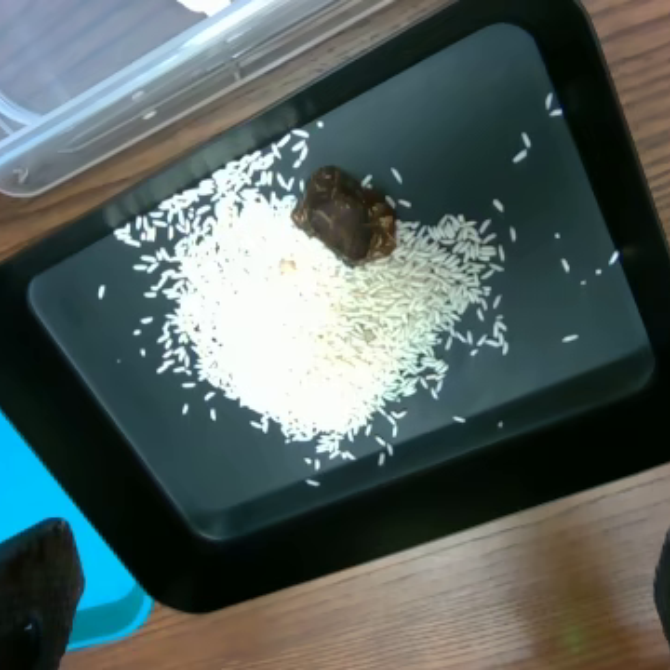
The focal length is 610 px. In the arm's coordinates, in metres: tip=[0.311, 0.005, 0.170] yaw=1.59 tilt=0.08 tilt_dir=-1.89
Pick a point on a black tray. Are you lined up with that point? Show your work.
Black tray: pixel (203, 509)
Spot straight below the gripper: (399, 254)
Error right in the image ≈ -0.101 m
Error up in the image ≈ -0.143 m
Image right, in the arm's axes = (cos(yaw), sin(yaw)) = (cos(1.59), sin(1.59)) = (-0.019, 1.000)
Image up, in the arm's axes = (-sin(yaw), cos(yaw)) = (-1.000, -0.019)
Move = error right × image right + error up × image up = -0.101 × (-0.019, 1.000) + (-0.143) × (-1.000, -0.019) = (0.145, -0.098) m
New position = tip + move = (0.311, 0.005) + (0.145, -0.098) = (0.456, -0.093) m
Length of the move = √(0.145² + (-0.098)²) = 0.175 m
Lined up (within 0.02 m)? 0.175 ≥ 0.02, so no
